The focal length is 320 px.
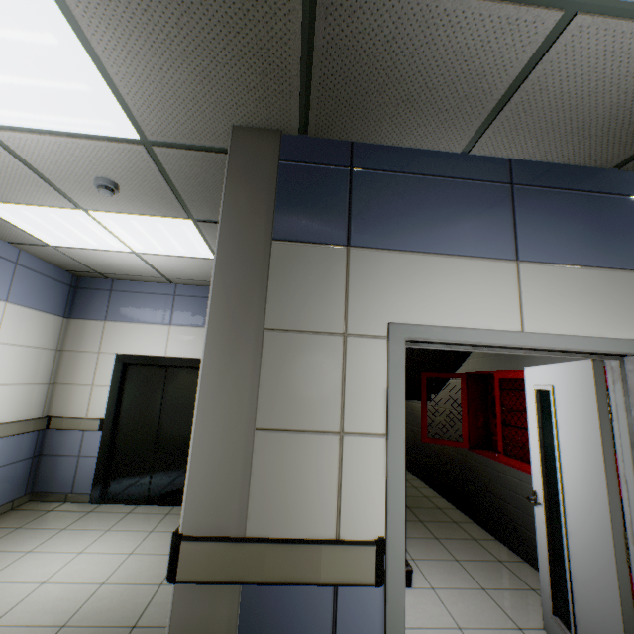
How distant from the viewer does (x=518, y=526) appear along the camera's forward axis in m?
3.72

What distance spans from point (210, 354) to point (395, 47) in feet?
5.34

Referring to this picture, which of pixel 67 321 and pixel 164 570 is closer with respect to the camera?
pixel 164 570

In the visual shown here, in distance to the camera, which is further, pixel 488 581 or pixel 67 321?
pixel 67 321

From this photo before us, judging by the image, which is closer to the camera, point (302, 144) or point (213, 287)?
point (213, 287)

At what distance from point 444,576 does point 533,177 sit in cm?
370

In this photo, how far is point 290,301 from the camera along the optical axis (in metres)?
1.70

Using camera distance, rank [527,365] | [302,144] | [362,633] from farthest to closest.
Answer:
[527,365], [302,144], [362,633]

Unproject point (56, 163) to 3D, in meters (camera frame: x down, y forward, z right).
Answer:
(-1.11, 2.29, -1.88)

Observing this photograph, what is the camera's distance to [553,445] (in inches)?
98.0

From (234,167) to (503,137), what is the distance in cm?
156

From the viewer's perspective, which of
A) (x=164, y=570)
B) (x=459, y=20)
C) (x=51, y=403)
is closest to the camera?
(x=459, y=20)

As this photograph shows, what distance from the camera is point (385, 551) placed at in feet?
4.85

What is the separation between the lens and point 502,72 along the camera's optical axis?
4.79 ft

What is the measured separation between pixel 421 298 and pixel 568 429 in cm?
159

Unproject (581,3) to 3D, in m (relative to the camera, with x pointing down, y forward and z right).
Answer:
(-1.18, 1.20, 1.00)

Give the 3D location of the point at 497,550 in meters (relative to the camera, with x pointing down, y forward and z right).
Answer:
(2.79, 3.80, 2.17)

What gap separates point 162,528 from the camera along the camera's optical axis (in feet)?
12.7

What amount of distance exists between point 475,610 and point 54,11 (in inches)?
186

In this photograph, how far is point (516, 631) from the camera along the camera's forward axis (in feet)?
8.27

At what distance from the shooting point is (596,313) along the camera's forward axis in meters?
1.83

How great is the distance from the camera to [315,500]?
1519mm

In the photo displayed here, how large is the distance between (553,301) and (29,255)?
5.68 metres
